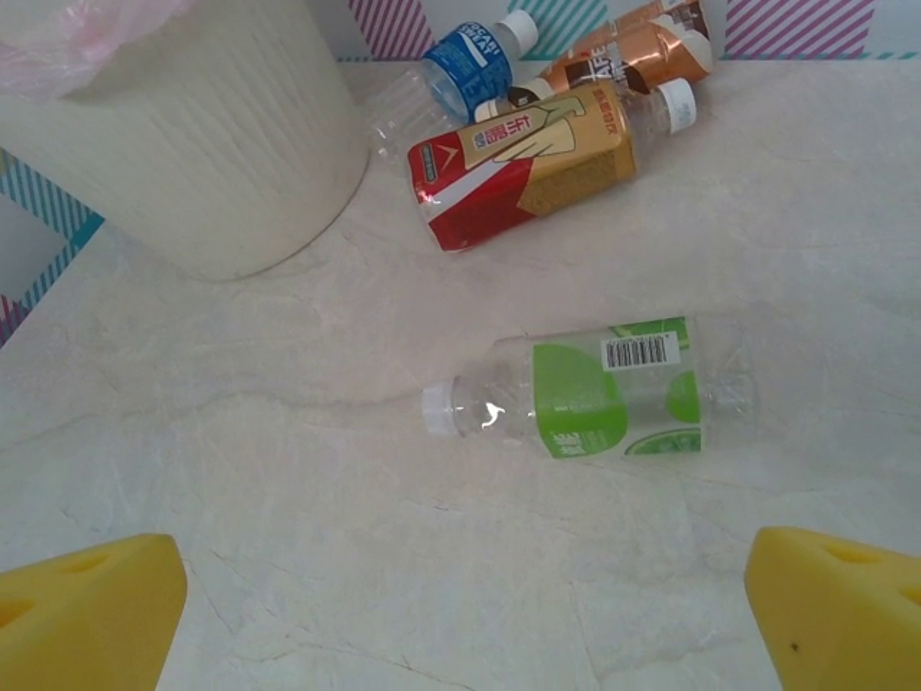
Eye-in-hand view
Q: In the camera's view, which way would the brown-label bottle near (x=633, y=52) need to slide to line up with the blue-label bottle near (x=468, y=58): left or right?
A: Left
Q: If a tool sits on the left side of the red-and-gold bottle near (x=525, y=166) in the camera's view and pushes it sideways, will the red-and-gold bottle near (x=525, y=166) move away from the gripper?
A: Yes
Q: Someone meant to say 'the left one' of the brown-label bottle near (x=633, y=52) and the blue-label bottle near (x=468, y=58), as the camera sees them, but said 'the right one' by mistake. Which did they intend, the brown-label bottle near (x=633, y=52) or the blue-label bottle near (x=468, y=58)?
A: The blue-label bottle
